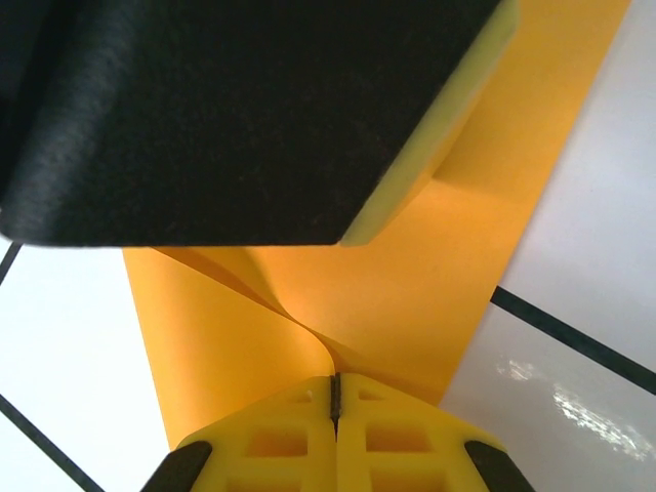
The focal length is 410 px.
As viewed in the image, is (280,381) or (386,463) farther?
(280,381)

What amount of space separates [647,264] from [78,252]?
0.144 metres

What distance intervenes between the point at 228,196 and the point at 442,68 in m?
0.028

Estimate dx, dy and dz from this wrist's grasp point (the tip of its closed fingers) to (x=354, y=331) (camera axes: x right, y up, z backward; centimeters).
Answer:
(0.4, 1.5, -0.4)

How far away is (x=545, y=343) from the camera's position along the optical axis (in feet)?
0.285

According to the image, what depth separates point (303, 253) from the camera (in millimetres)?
101

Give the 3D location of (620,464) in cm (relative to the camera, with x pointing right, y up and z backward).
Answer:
(6.0, -4.4, -8.2)

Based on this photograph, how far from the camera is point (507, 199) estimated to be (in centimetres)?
9.1

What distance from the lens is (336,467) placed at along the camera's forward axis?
0.057 meters

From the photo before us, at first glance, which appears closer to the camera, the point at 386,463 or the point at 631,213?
the point at 386,463

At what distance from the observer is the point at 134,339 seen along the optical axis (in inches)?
4.38

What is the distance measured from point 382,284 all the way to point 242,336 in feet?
0.122

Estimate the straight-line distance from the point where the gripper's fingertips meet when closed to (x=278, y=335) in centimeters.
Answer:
2.1

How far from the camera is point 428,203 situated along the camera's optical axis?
0.095 m

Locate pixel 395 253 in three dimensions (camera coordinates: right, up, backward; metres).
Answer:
(0.016, -0.001, -0.096)

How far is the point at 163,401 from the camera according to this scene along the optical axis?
105mm

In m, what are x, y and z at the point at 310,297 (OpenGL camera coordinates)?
(-0.004, -0.012, -0.100)

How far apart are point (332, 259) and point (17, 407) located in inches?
4.12

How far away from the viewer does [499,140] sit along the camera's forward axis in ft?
0.302

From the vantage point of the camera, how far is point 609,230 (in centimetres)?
8.6

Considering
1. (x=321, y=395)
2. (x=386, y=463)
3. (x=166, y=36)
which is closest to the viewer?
(x=166, y=36)

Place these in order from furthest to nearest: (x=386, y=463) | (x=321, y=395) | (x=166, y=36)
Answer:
(x=321, y=395)
(x=386, y=463)
(x=166, y=36)

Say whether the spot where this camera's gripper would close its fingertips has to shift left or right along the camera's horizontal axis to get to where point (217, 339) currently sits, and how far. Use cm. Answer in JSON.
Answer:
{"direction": "left", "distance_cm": 3.0}

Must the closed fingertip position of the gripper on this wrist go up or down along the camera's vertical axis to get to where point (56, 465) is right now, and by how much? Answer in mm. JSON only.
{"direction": "down", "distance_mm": 27}

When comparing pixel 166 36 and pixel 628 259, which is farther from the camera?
pixel 628 259
